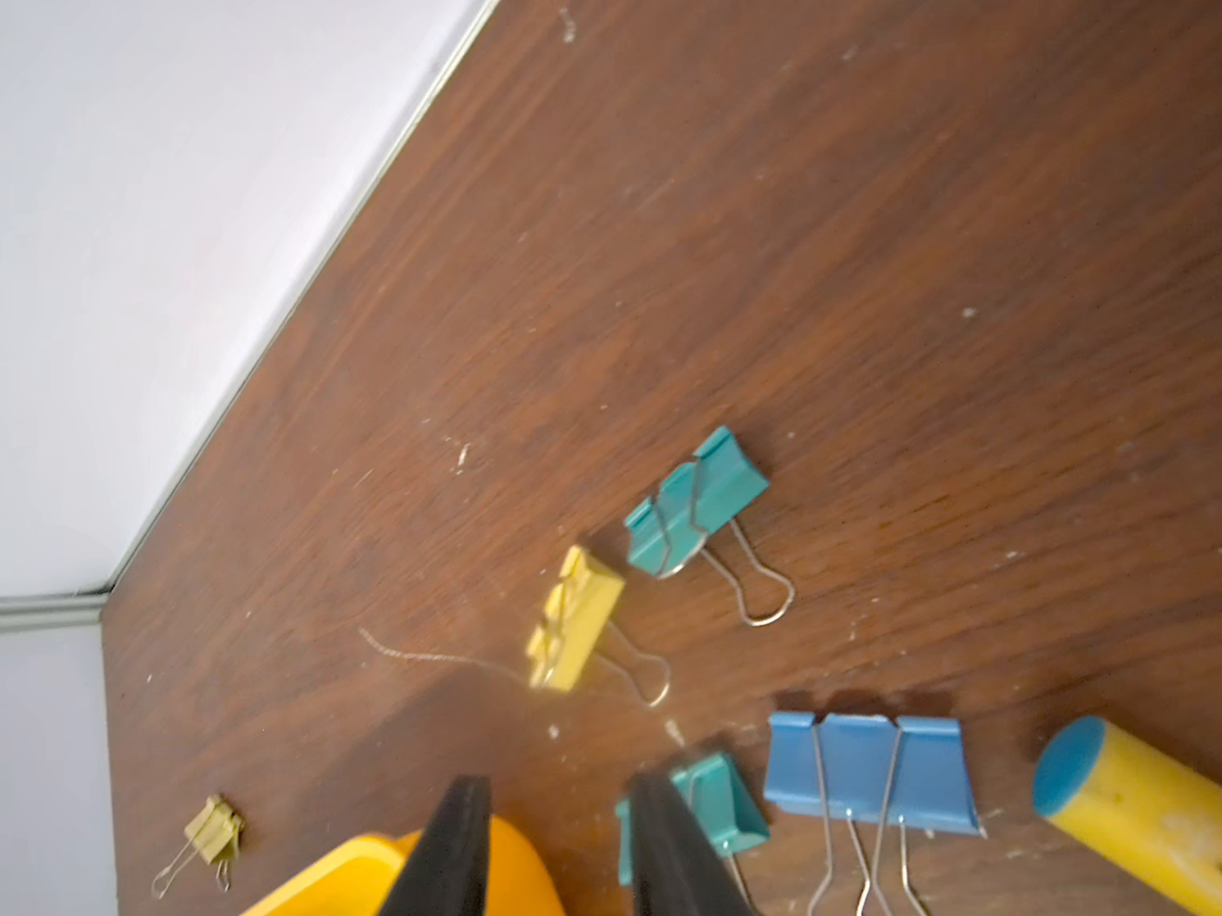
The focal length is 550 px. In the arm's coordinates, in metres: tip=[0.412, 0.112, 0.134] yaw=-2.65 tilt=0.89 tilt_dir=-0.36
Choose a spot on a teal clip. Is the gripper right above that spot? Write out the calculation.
Teal clip: at (709, 783)
Going straight down, the gripper lands at: (757, 706)
Offset right in the image ≈ -0.015 m
Offset up in the image ≈ -0.024 m
Image right, in the arm's axes = (cos(yaw), sin(yaw)) = (cos(-2.65), sin(-2.65)) = (-0.882, -0.472)
Image up, in the arm's axes = (-sin(yaw), cos(yaw)) = (0.472, -0.882)
Move = offset right × image right + offset up × image up = -0.015 × (-0.882, -0.472) + (-0.024) × (0.472, -0.882) = (0.002, 0.028) m
New position = tip + move = (0.412, 0.112) + (0.002, 0.028) = (0.414, 0.140) m
Length of the move = √(0.002² + 0.028²) = 0.028 m
Lined up (within 0.02 m)? 0.028 ≥ 0.02, so no
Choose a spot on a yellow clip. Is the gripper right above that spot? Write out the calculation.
Yellow clip: at (583, 599)
Going straight down, the gripper lands at: (757, 706)
Offset right in the image ≈ -0.059 m
Offset up in the image ≈ 0.033 m
Image right, in the arm's axes = (cos(yaw), sin(yaw)) = (cos(-2.65), sin(-2.65)) = (-0.882, -0.472)
Image up, in the arm's axes = (-sin(yaw), cos(yaw)) = (0.472, -0.882)
Move = offset right × image right + offset up × image up = -0.059 × (-0.882, -0.472) + 0.033 × (0.472, -0.882) = (0.068, -0.001) m
New position = tip + move = (0.412, 0.112) + (0.068, -0.001) = (0.480, 0.111) m
Length of the move = √(0.068² + (-0.001)²) = 0.068 m
Lined up (within 0.02 m)? 0.068 ≥ 0.02, so no
